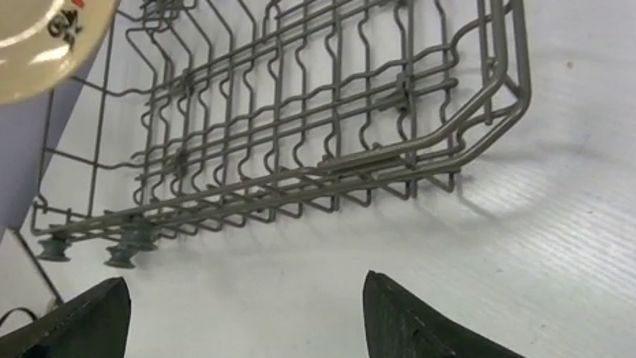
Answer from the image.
Pushing the dish rack at 324,36 to the cream plate at 6,4 moves it, in depth from the camera, closer
For the cream plate at 6,4 to get to the dish rack at 324,36, it must be dragged across the image to the right.
